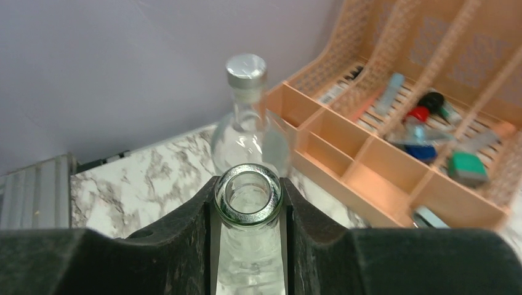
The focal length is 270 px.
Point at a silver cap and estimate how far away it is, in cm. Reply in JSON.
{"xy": [245, 64], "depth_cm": 21.2}
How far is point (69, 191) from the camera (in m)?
0.413
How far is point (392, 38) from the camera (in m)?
0.439
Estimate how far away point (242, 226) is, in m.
0.116
